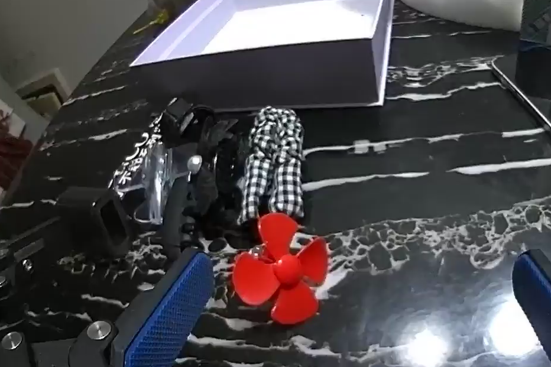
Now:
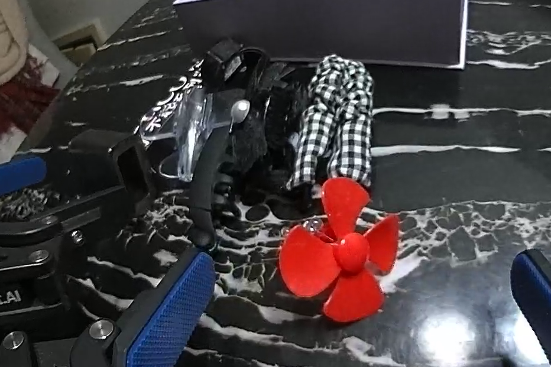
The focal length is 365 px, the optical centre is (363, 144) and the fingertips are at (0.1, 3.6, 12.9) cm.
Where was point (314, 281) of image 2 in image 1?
[260, 293]
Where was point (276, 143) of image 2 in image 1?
[226, 188]
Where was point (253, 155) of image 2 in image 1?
[208, 199]
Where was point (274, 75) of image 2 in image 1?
[220, 131]
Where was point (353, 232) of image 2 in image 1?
[287, 254]
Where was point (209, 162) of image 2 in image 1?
[175, 207]
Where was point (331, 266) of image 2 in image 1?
[273, 282]
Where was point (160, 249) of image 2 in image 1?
[142, 282]
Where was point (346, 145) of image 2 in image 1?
[281, 185]
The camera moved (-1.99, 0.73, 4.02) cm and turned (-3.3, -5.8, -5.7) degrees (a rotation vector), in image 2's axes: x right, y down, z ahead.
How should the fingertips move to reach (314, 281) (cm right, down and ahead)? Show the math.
Match in image 1: (260, 293)
Lens distortion: too large to triangulate
Depth by eye ≈ 11.7 cm
Right of the camera ≈ -1.7 cm
Down from the camera ≈ 4.6 cm
Offset = (right, down, depth) - fingertips = (-1.7, 4.6, 11.7) - (0.1, 3.6, 12.9) = (-1.8, 1.0, -1.2) cm
If I closed now, would that point be between the fingertips? yes
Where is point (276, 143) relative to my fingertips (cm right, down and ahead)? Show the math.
Match in image 1: (226, 188)
Lens distortion: too large to triangulate
Depth by eye ≈ 17.0 cm
Right of the camera = (x - centre x) × depth / focal length = (276 - 363) × 17.0 / 365 = -4.1 cm
Down from the camera = (y - centre y) × depth / focal length = (143 - 144) × 17.0 / 365 = 0.0 cm
Offset = (right, down, depth) - fingertips = (-4.1, 0.0, 17.0) - (0.1, 3.6, 12.9) = (-4.2, -3.6, 4.1) cm
If I closed now, would that point be between the fingertips? no
